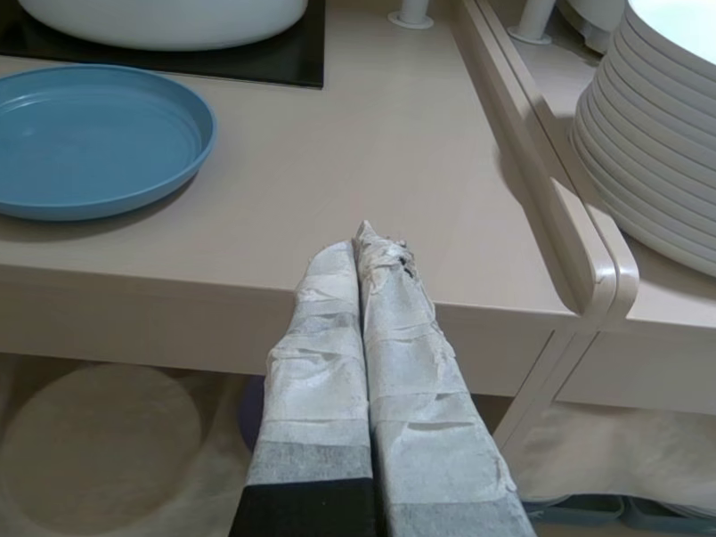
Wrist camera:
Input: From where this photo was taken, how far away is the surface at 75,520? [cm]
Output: It's roughly 62.3 cm from the lens.
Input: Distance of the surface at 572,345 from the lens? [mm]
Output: Approximately 393 mm.
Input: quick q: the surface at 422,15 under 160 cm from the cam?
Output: Yes.
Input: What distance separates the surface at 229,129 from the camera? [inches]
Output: It's about 18.2 in away.
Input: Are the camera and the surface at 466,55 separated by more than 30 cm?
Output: Yes.
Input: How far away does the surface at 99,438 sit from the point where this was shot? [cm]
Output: It's 68.1 cm away.
